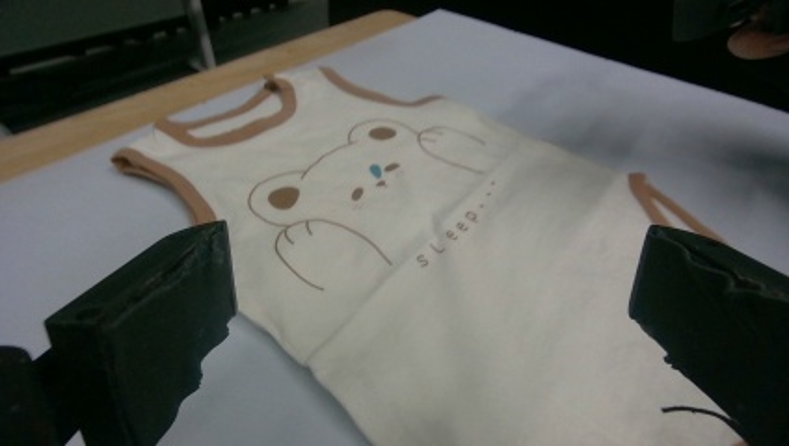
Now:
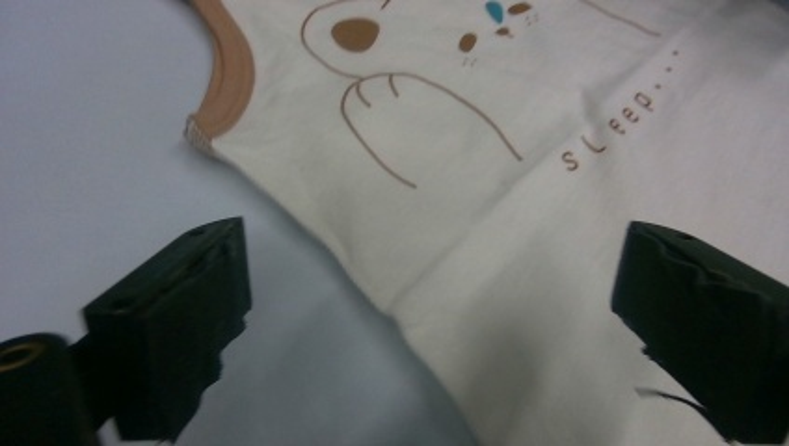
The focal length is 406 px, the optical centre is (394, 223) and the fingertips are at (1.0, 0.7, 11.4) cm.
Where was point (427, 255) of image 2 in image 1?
[330, 329]
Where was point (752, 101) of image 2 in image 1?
[541, 207]
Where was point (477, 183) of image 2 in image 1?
[362, 282]
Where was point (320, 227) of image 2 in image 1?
[263, 320]
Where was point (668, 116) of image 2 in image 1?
[487, 223]
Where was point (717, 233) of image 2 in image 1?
[514, 292]
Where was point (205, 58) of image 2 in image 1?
[185, 224]
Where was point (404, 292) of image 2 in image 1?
[315, 351]
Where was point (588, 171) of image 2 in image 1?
[434, 265]
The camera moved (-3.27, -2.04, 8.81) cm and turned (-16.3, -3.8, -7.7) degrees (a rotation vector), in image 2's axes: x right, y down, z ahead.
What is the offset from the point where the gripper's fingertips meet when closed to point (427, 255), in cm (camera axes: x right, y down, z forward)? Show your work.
In image 1: (330, 329)
Lens distortion: small
With the camera's turn undone = (330, 329) rotated by (16.3, 3.8, 7.7) degrees = (353, 204)
Shift in x = 353 - 427 = -74 px
Pixels from centre = 353 - 394 = -41 px
Depth = (focal length * move right - pixels from centre * move ahead) / shift = (406 * (-3.27) - (-41) * 8.81) / (-74) = (-1327.62 - (-361.21)) / (-74) = -966.41 / (-74) = 13.1 cm
Right of the camera = (x - centre x) * depth / focal length = (427 - 394) * 13.1 / 406 = 1.1 cm
Down from the camera = (y - centre y) * depth / focal length = (255 - 223) * 13.1 / 406 = 1.0 cm
From the fingertips = (right, down, depth) - fingertips = (1.1, 1.0, 13.1) - (1.0, 0.7, 11.4) = (0.1, 0.3, 1.7) cm
Between the fingers? no
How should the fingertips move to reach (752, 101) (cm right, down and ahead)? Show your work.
In image 1: (541, 207)
Lens distortion: small
With the camera's turn undone = (541, 207) rotated by (16.3, 3.8, 7.7) degrees = (589, 109)
Shift in x = 589 - 752 = -163 px
Pixels from centre = 589 - 394 = 195 px
Depth = (focal length * move right - pixels from centre * move ahead) / shift = (406 * (-3.27) - 195 * 8.81) / (-163) = (-1327.62 - 1717.95) / (-163) = -3045.57 / (-163) = 18.7 cm
Right of the camera ≈ 16.7 cm
Down from the camera ≈ -5.7 cm
From the fingertips = (right, down, depth) - fingertips = (16.7, -5.7, 18.7) - (1.0, 0.7, 11.4) = (15.7, -6.4, 7.3) cm
Between the fingers? no
